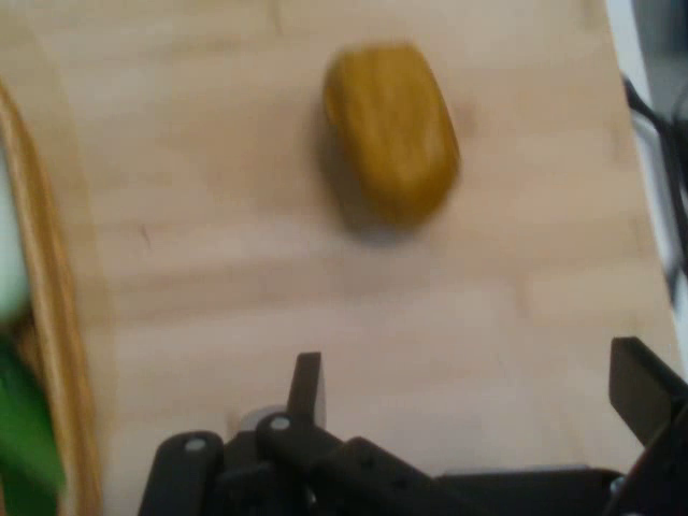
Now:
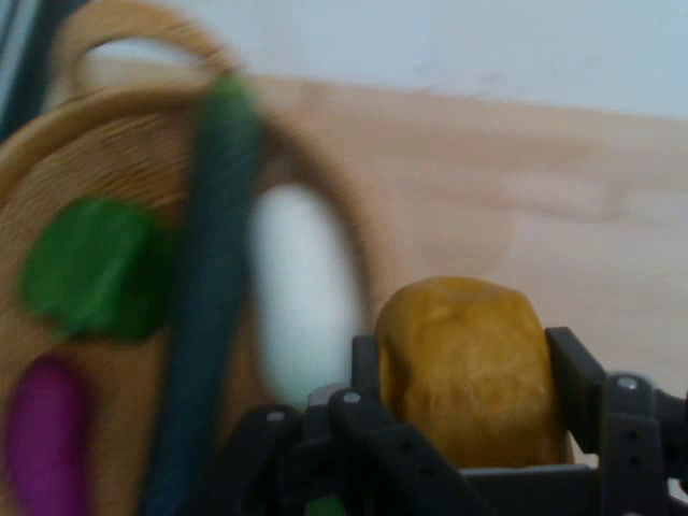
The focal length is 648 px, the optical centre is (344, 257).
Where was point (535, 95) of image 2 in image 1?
out of view
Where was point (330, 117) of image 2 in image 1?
out of view
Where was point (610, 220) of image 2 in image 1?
[261, 51]
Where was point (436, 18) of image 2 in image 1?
out of view
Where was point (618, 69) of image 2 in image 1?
out of view
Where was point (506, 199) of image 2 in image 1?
[159, 58]
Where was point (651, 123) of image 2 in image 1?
out of view
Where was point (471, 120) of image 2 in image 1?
out of view
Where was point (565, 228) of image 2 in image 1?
[223, 70]
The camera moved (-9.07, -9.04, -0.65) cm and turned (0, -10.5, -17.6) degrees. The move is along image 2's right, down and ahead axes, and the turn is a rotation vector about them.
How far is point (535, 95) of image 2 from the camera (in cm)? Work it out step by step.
In image 1: out of view, so can't triangulate
Depth ~ 39.0 cm
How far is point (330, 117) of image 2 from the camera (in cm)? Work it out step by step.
In image 1: out of view, so can't triangulate
Depth ~ 40.0 cm
